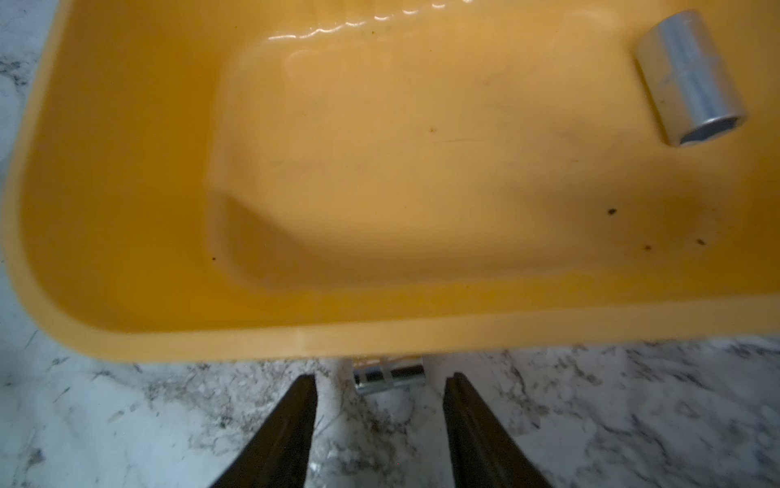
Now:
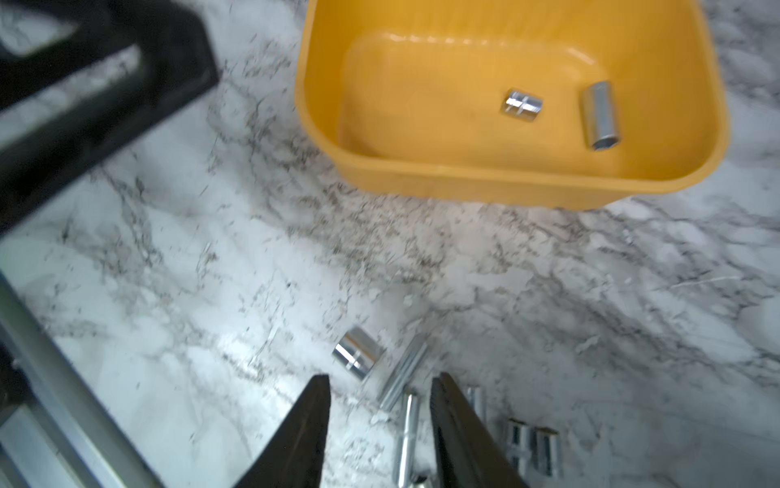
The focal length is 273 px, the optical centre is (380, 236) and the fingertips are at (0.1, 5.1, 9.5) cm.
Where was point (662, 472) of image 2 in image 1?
out of view
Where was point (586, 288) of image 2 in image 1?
[720, 448]
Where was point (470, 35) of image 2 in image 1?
[410, 3]
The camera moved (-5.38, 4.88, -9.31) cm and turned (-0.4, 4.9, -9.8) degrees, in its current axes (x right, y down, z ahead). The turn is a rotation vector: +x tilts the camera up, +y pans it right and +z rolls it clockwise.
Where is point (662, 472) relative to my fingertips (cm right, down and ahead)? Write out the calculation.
Same point in image 1: out of view, so can't triangulate
Depth ≈ 16.8 cm
Right of the camera ≈ 17.4 cm
Down from the camera ≈ 13.5 cm
From the fingertips = (right, down, depth) − fingertips = (17.4, 13.5, 16.8) − (0.1, 5.1, 9.5) = (17.3, 8.4, 7.3) cm
Would the fingertips close on that exact spot? no
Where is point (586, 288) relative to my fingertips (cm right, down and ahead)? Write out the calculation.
Same point in image 1: (720, 448)
Lens distortion: small
With the camera's turn undone = (720, 448) rotated by (0.4, -4.9, 9.8) degrees = (629, 474)
Disparity in y = 474 − 288 = 186 px
Pixels from centre = 474 − 236 = 238 px
Depth = (focal length × move down − pixels from centre × move ahead) / disparity = (273 × 4.88 − 238 × (-9.31)) / 186 = (1332.24 − (-2215.78)) / 186 = 3548.02 / 186 = 19.1 cm
Right of the camera ≈ 14.4 cm
Down from the camera ≈ 3.4 cm
From the fingertips = (right, down, depth) − fingertips = (14.4, 3.4, 19.1) − (0.1, 5.1, 9.5) = (14.3, -1.7, 9.6) cm
Would the fingertips close on that exact spot? no
